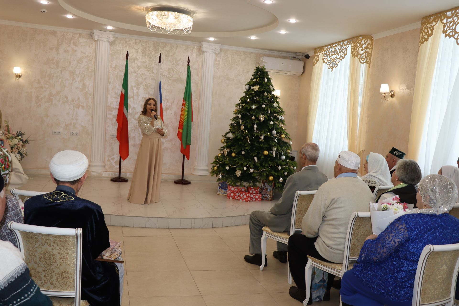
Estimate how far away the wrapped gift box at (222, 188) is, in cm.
708.2
